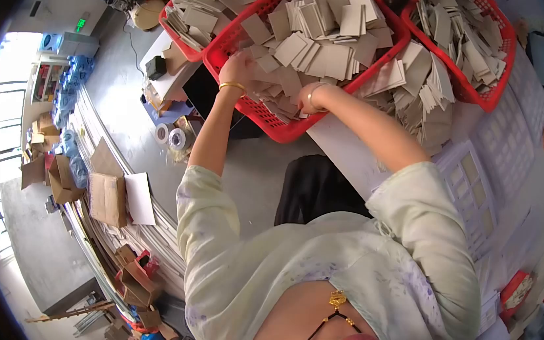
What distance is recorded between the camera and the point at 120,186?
170.6 cm

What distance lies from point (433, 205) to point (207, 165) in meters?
0.37

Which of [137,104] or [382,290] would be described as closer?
[382,290]

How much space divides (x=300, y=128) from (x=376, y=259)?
1.062 ft

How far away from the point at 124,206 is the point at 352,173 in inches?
88.73

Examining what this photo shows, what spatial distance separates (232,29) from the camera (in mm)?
446

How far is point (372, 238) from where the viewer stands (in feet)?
0.94

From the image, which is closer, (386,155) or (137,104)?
(386,155)

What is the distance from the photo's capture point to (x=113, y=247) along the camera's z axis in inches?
74.20

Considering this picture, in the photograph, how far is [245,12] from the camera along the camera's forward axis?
0.42 m

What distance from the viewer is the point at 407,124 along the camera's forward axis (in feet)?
1.54

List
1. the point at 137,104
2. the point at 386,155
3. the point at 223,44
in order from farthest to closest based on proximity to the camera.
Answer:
the point at 137,104, the point at 223,44, the point at 386,155

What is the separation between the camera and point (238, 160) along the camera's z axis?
5.110 feet

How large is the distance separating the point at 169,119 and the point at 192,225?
1.38 meters

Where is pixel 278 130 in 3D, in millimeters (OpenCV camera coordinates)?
(14, -93, 474)

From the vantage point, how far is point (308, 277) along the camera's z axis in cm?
24.5

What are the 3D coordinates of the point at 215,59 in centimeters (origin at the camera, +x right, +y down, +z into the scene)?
(-15.7, -29.7, 47.6)

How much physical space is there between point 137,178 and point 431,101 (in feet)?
7.46

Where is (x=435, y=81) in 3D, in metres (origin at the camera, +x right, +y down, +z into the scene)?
(0.356, -0.193, 0.301)

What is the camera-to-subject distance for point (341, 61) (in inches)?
16.66

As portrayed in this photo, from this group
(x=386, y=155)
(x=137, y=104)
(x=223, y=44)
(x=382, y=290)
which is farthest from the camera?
(x=137, y=104)

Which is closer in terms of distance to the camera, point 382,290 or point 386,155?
point 382,290

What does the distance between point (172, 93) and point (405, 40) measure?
1.30 meters
